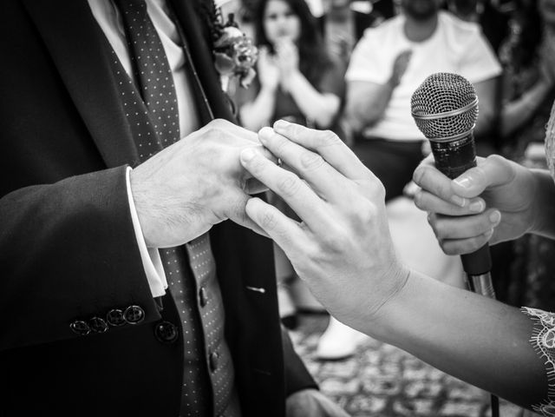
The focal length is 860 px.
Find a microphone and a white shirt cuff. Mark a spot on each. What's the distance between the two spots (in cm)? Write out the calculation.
Microphone: pixel (453, 148), depth ≈ 69.4 cm
White shirt cuff: pixel (146, 252), depth ≈ 59.1 cm
Gap across the image ≈ 24.4 cm
Depth gap = 69.4 − 59.1 = 10.3 cm
Distance = √(gap across the image² + depth gap²) = √(24.4² + 10.3²) = 26.5 cm
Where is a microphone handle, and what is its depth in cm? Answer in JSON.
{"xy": [453, 168], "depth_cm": 71.1}
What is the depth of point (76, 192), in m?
0.585
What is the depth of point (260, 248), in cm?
77.1
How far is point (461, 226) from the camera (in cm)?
74.0
